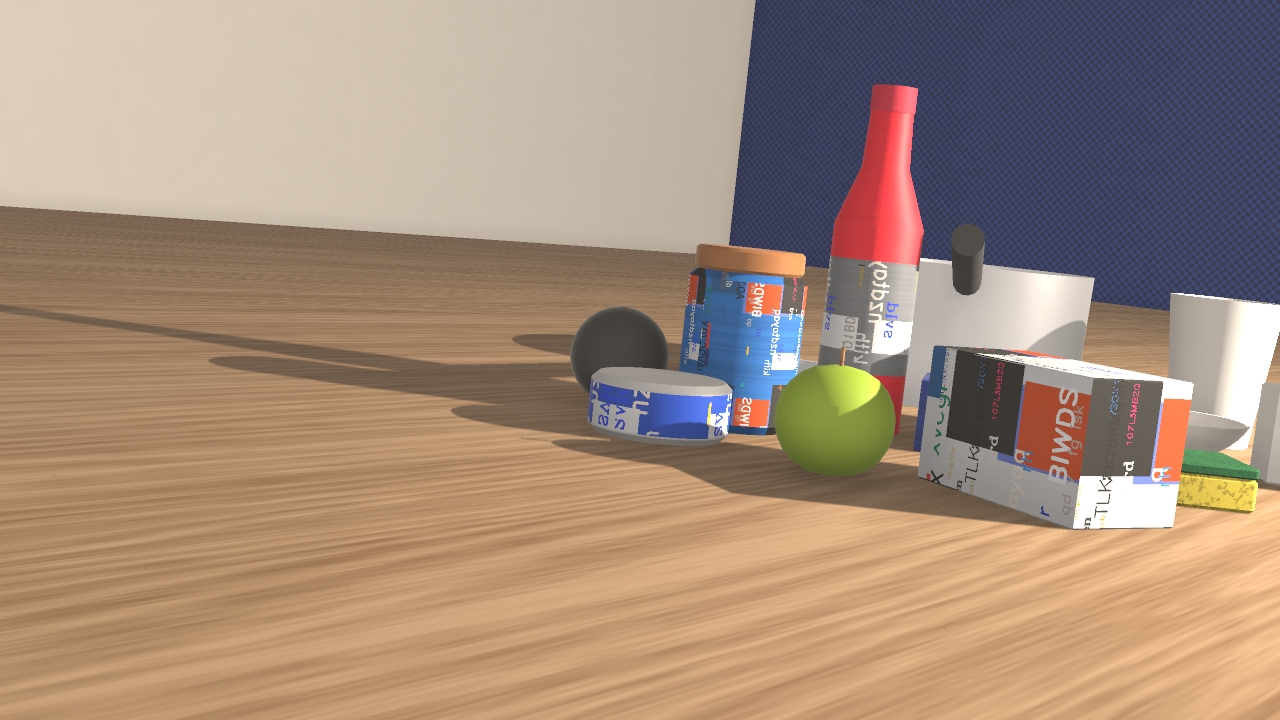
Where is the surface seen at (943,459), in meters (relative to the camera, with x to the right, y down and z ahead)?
(0.166, 0.054, 0.787)

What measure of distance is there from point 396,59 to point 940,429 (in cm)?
322.7

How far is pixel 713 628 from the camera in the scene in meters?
0.470

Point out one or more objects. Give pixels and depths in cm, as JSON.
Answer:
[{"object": "can", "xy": [659, 406], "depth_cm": 82.2}, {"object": "cup", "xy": [1223, 353], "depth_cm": 106.3}]

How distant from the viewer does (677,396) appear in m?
0.822

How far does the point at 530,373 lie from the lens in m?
1.099

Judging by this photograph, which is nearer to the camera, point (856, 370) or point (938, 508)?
point (938, 508)

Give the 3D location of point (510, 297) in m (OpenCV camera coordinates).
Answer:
(-0.171, -0.082, 1.893)

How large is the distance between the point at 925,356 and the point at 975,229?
199 mm

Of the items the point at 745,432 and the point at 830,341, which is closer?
the point at 745,432

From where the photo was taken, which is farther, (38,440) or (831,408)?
(831,408)

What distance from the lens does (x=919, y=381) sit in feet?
3.719

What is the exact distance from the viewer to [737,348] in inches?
34.96

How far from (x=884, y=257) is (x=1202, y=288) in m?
3.357

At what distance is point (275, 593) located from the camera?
0.459 metres

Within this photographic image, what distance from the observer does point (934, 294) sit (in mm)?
1123

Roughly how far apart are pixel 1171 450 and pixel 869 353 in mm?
260

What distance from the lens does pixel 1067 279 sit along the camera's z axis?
3.700 ft
